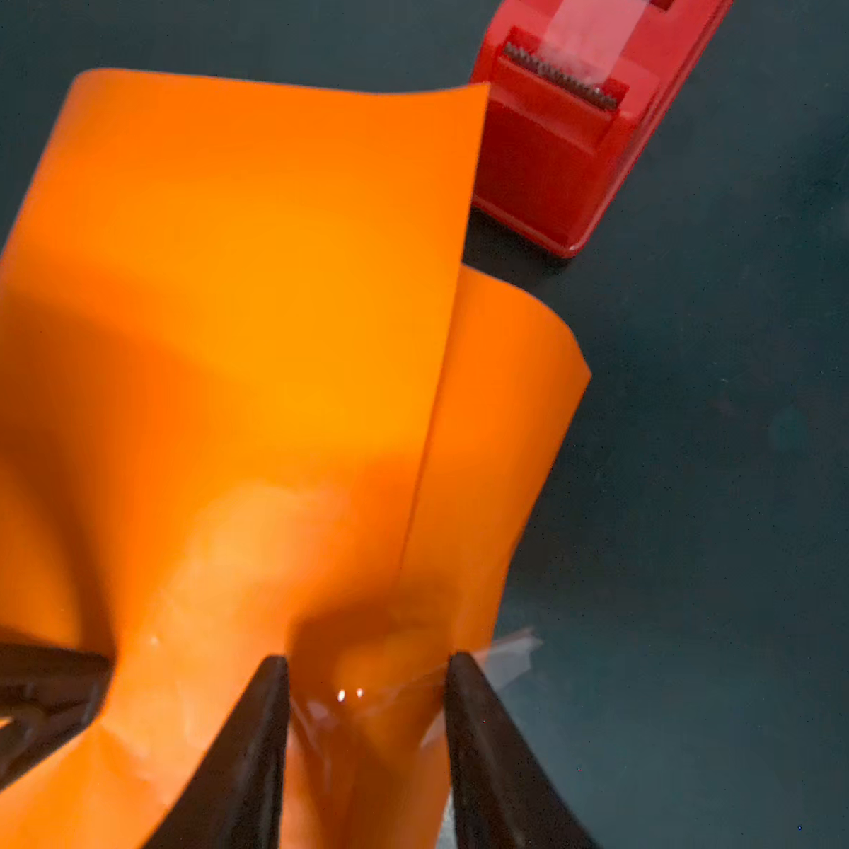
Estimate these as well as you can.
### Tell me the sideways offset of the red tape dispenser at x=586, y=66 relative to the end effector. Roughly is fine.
Right: 6 cm

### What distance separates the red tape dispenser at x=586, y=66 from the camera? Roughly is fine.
12 cm

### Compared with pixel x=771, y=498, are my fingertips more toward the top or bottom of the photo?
Bottom

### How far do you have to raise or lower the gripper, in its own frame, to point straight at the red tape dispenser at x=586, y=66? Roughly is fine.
Up: 11 cm

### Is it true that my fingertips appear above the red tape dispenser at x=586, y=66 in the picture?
No

